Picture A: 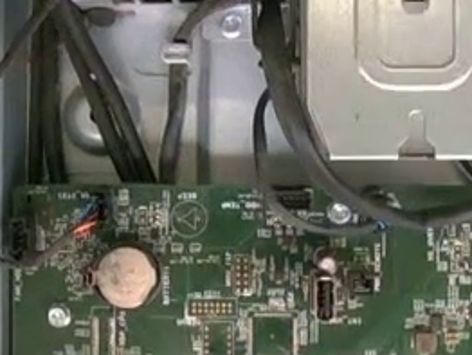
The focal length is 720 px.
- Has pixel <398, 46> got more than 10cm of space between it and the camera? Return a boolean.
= True
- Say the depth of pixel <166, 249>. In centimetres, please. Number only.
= 24.3
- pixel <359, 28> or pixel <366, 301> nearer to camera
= pixel <359, 28>
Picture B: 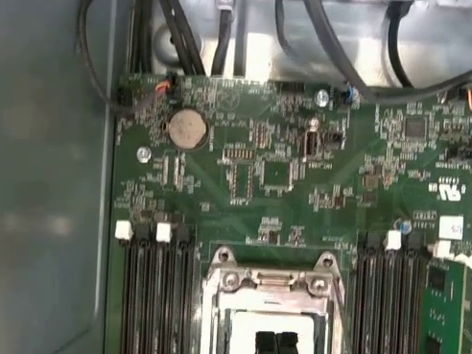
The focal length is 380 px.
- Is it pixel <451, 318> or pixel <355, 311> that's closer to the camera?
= pixel <451, 318>
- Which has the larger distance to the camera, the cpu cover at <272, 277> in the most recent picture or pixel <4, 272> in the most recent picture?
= cpu cover at <272, 277> in the most recent picture
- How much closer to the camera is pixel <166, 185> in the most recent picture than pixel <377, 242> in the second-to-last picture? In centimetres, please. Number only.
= 3.3
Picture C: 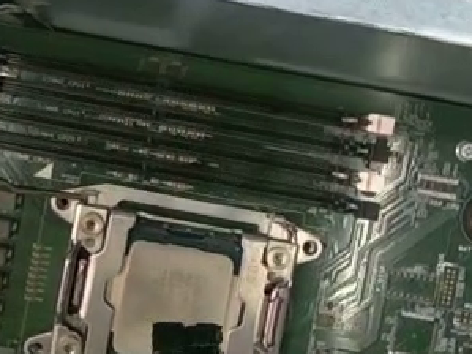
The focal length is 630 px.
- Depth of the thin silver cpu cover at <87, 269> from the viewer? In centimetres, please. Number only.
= 22.9
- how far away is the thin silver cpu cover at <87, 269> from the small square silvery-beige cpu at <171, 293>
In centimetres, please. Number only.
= 3.2
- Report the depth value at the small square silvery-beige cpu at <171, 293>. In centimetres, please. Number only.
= 23.1
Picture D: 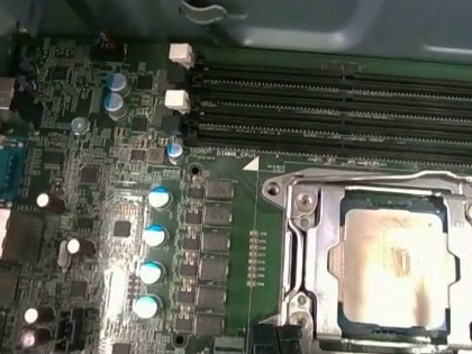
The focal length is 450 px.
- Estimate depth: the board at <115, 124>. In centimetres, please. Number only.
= 18.8
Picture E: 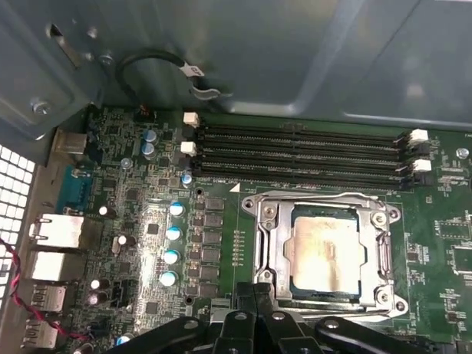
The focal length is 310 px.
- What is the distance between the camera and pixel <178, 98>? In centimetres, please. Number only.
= 19.9
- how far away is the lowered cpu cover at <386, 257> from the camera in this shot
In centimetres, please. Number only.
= 18.4
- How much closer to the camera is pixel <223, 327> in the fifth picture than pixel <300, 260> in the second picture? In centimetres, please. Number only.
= 9.5
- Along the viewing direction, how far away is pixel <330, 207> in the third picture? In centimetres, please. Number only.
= 24.4
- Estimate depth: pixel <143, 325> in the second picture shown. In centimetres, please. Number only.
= 20.1
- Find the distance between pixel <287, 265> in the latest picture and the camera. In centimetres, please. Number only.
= 17.9
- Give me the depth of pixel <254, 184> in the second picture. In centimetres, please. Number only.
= 20.6
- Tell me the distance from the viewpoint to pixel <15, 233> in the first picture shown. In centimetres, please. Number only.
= 23.5
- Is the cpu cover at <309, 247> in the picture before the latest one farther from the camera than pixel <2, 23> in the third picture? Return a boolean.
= False
